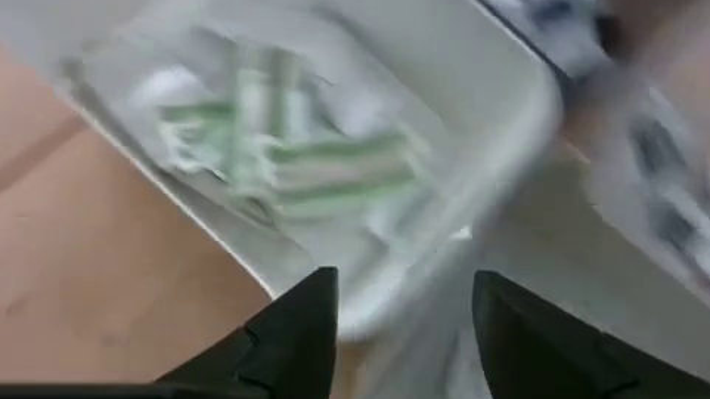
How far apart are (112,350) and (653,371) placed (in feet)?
0.74

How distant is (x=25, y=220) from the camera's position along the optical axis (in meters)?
0.23

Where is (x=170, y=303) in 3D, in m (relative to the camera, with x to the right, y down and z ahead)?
(-0.087, 0.049, 0.227)

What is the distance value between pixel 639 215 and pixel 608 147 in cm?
4.1

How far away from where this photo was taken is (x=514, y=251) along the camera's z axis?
0.25 m

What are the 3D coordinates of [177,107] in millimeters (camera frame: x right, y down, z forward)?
(-78, -41, 215)

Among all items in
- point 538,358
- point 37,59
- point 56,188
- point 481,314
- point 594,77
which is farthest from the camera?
point 594,77

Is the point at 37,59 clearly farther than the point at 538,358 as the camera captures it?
Yes

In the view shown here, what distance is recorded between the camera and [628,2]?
0.28 meters

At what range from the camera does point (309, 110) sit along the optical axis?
0.751ft

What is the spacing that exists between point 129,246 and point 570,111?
0.803 ft

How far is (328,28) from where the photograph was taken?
25.5cm

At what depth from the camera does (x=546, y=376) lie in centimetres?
7.1

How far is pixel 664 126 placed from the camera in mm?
269

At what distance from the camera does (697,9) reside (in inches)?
12.11

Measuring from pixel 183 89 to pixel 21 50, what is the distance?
62mm

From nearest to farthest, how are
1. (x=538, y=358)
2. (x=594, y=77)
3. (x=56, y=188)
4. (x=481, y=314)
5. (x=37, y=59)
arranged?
(x=538, y=358), (x=481, y=314), (x=37, y=59), (x=56, y=188), (x=594, y=77)

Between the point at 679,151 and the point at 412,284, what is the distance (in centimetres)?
20.5

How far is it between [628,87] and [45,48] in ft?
0.99

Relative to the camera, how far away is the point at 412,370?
0.23m

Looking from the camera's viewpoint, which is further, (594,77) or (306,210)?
(594,77)

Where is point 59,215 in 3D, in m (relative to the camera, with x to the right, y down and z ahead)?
(-0.140, 0.008, 0.230)
